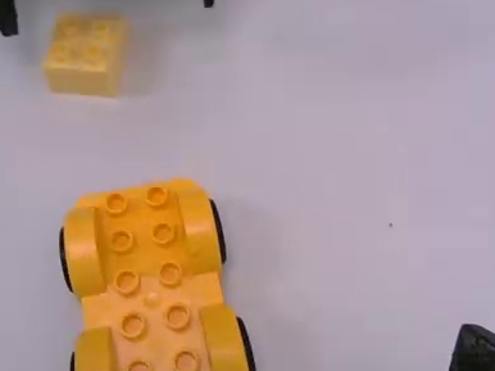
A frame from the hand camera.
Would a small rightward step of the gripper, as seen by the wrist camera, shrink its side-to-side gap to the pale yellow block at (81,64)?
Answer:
no
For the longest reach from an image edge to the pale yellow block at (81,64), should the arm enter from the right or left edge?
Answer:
right
